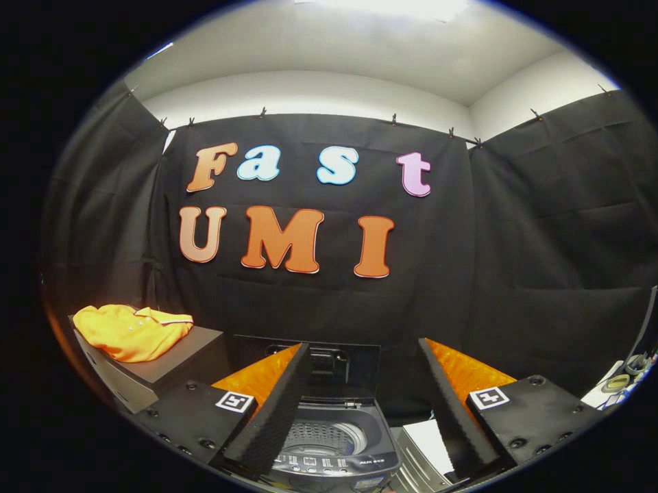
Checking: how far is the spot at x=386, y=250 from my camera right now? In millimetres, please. 1079 millimetres
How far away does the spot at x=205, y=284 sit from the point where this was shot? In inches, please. 43.0 inches
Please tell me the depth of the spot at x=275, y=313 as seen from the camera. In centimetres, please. 105.0 centimetres
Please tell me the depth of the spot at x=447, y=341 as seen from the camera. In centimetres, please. 98.2 centimetres
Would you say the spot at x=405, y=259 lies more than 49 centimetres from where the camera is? yep
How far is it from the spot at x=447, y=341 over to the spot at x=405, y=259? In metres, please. 0.576 metres
